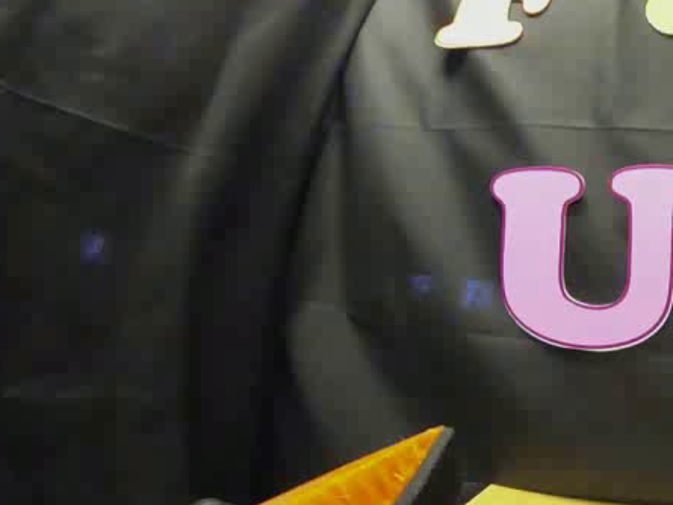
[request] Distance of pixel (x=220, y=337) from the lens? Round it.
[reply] 0.86 meters
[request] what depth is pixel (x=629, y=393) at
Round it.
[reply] 0.57 meters
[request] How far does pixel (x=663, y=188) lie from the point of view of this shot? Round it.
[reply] 0.55 meters
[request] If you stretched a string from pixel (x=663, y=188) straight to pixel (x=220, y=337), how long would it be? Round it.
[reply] 0.79 meters
